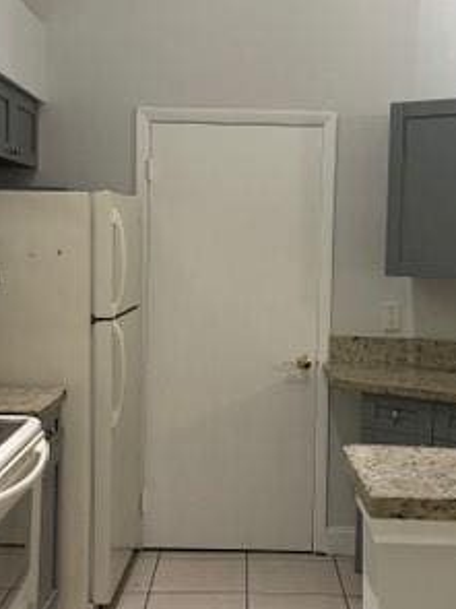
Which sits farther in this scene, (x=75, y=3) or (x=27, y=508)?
(x=75, y=3)

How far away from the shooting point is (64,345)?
3.64 metres

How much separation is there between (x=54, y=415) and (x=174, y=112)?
5.11ft

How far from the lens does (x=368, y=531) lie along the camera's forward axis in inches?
66.3

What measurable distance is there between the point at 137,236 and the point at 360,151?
3.48 ft

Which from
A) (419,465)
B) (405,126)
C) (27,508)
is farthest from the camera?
(405,126)

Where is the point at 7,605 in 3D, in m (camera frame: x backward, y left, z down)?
(-2.74, 0.60, 0.82)

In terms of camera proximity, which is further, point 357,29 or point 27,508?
point 357,29

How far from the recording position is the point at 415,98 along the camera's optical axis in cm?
432

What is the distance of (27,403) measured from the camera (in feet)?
10.9

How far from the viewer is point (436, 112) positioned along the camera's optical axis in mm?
4005

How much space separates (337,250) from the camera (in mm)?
4421

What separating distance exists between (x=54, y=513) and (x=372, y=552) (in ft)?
7.09

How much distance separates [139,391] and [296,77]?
154 cm

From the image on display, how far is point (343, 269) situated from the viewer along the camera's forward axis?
4426 mm

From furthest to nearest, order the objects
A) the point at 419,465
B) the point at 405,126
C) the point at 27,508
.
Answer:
the point at 405,126
the point at 27,508
the point at 419,465

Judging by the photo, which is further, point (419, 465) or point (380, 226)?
point (380, 226)

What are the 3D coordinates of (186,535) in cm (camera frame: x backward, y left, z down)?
(-454, 19, 105)

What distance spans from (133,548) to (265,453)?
720 mm

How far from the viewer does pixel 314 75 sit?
14.3 feet

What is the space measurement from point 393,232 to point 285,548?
5.01ft

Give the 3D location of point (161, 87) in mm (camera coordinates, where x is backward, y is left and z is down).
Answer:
(-4385, 292, -963)

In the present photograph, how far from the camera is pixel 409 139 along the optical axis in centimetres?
409
